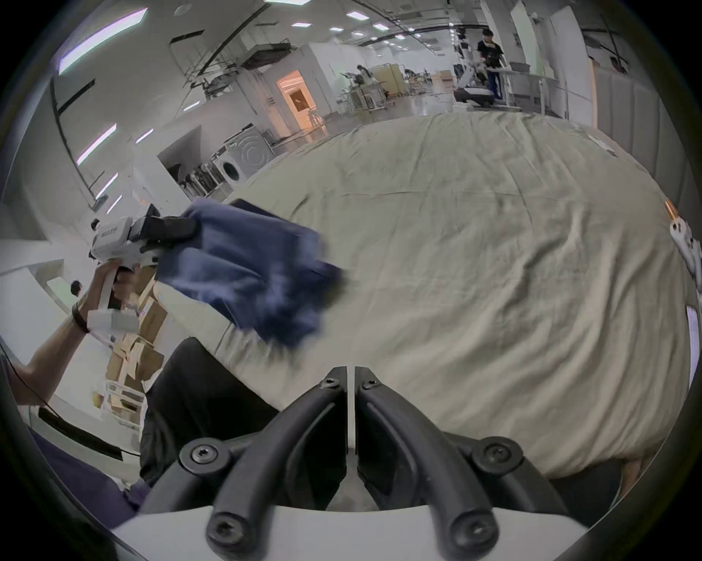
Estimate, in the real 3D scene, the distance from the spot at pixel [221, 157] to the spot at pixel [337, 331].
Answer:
Approximately 119.9 inches.
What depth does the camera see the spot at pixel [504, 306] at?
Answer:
Approximately 6.8 inches.
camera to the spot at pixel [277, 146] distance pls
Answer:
Approximately 217.0 inches.
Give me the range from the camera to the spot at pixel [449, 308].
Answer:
Approximately 7.7 inches.
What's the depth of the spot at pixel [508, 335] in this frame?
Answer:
Approximately 6.1 inches.
